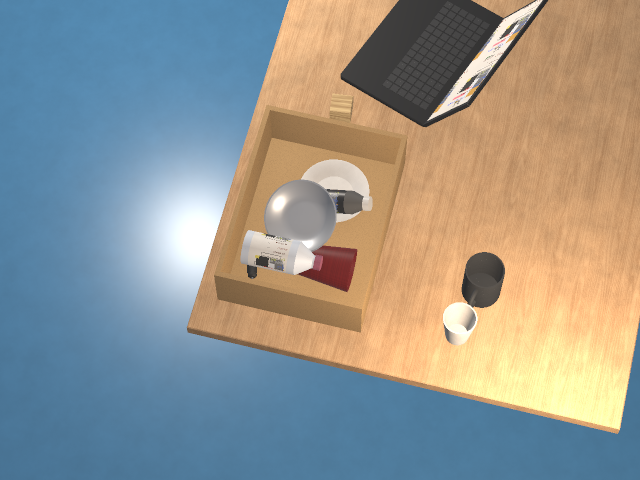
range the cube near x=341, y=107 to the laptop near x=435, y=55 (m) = 0.26
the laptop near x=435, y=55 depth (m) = 3.51
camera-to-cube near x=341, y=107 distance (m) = 3.41
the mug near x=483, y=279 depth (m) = 3.28
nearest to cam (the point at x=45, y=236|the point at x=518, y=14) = point at x=518, y=14
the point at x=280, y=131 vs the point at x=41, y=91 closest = point at x=280, y=131
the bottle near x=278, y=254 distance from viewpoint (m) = 3.15
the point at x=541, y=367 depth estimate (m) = 3.21
